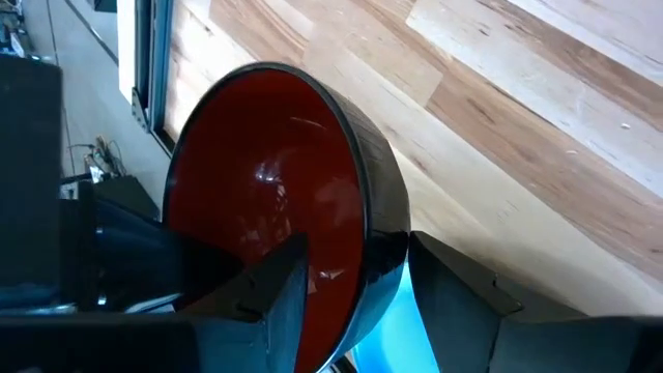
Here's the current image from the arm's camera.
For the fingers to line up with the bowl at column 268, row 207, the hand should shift 43 millimetres to the left.
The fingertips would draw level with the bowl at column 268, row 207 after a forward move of 60 millimetres.
